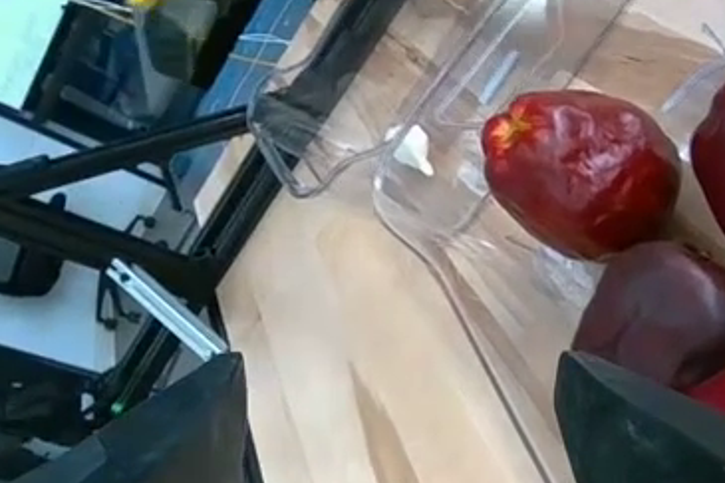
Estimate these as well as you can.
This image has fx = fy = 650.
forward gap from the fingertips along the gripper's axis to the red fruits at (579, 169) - 16 cm
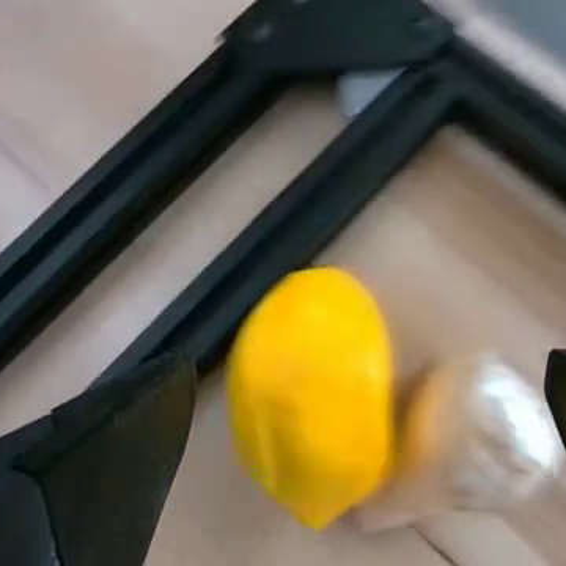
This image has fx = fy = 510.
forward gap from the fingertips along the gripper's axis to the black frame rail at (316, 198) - 7 cm
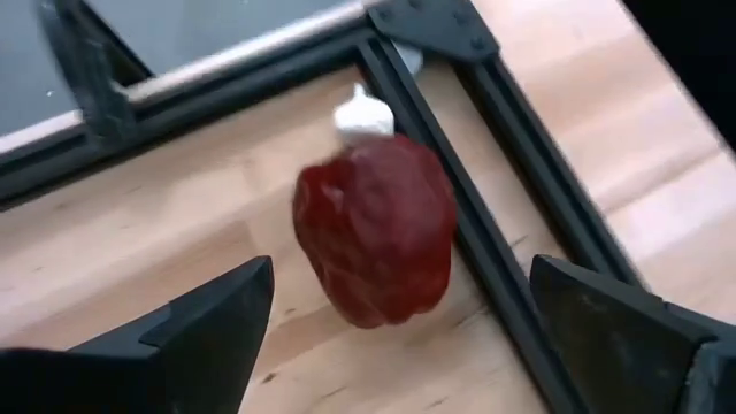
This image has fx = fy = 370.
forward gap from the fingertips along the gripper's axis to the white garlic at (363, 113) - 11 cm
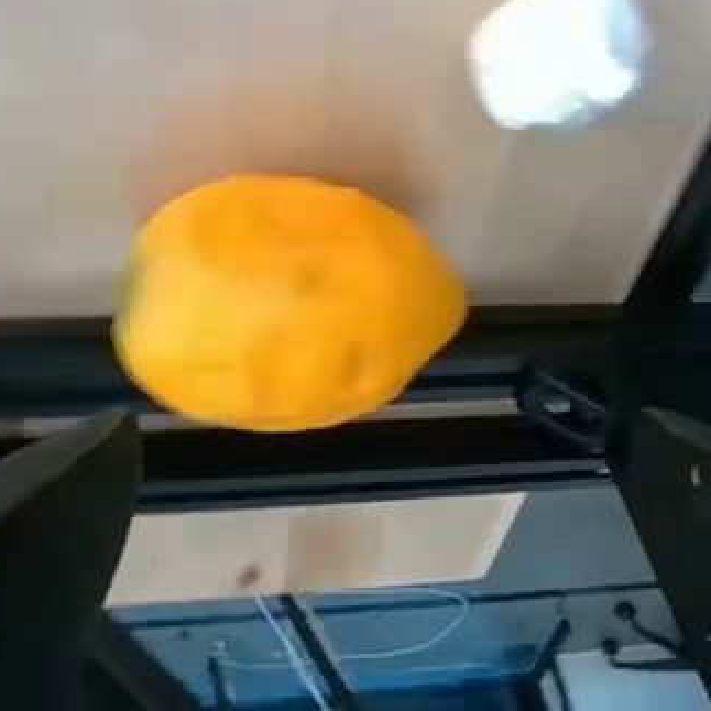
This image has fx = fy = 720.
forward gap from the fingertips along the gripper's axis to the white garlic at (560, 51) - 5 cm
